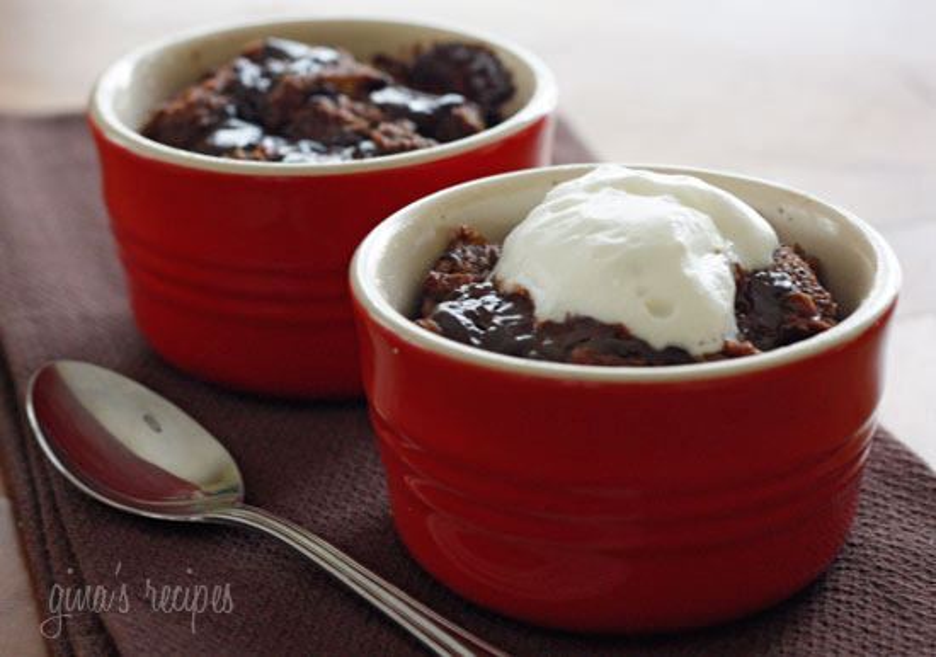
[request] What width must the gripper clear to close on the red glazed ceramic bowl seen at column 622, row 436 in centimetres?
[reply] 8.4
[request] The ribbed ramekin rim seen at column 625, row 373, length end to end in centimetres?
[reply] 9.2
[request] Give me the depth of the ribbed ramekin rim seen at column 625, row 373. (Unit: centimetres)
[reply] 30.7
[request] I want to know how far the whipped cream dollop seen at column 640, row 254 is from the ribbed ramekin rim seen at column 625, row 373. (Unit: centimetres)
[reply] 3.5
